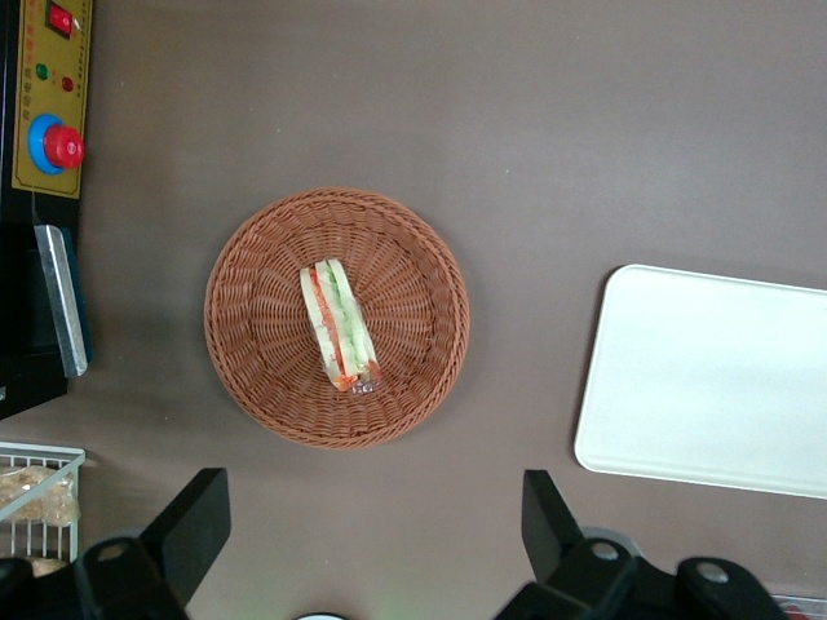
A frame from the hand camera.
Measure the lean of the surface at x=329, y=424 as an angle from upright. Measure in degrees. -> 37°
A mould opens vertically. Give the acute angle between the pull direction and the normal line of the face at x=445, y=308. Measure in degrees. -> 59°
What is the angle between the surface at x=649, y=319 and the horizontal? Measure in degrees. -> 0°
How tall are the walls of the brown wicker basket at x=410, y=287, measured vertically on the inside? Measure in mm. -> 44 mm
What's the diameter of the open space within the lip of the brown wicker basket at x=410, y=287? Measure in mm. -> 275 mm
